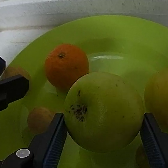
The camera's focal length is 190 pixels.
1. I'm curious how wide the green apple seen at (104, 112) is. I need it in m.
~0.05 m
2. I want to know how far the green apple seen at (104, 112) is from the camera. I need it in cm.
~10 cm
